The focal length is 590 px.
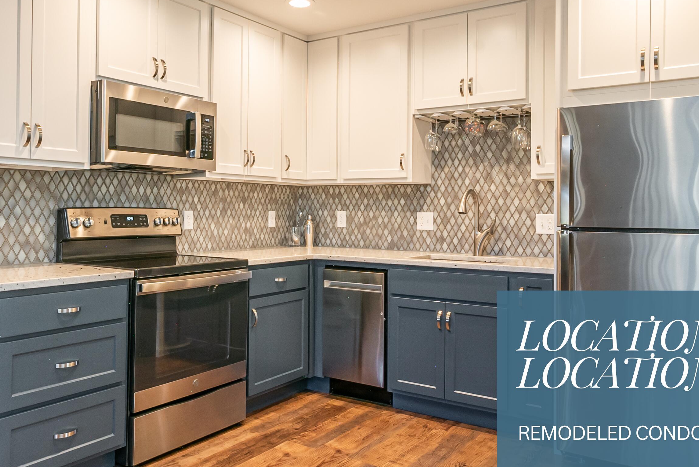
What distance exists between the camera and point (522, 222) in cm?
343

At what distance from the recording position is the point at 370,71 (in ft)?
12.2

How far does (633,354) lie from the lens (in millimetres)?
2334

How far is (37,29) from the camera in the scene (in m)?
2.51

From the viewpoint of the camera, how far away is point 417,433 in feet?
9.78

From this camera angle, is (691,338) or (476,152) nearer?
(691,338)

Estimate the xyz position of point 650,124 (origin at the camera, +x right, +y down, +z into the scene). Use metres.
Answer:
(1.22, -0.44, 2.33)

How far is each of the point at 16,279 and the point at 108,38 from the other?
123cm

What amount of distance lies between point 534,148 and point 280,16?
68.7 inches

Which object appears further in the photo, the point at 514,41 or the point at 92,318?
the point at 514,41

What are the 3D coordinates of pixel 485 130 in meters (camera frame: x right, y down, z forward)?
(0.84, -0.63, 3.57)

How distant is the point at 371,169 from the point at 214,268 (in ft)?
4.25

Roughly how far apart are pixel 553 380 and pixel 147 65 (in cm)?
246

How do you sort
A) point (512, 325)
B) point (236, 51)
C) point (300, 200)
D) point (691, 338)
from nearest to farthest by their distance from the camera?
point (691, 338) → point (512, 325) → point (236, 51) → point (300, 200)

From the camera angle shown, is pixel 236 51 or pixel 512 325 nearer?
pixel 512 325

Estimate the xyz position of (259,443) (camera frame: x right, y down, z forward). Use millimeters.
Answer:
(-430, 1003, 2841)

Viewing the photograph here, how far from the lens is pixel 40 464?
7.30ft

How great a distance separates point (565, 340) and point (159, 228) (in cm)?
218

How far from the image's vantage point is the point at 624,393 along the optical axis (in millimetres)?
2362

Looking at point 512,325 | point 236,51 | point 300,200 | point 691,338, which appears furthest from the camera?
point 300,200

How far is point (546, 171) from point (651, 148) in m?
0.74

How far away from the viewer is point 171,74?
3.06m

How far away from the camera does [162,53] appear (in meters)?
3.01
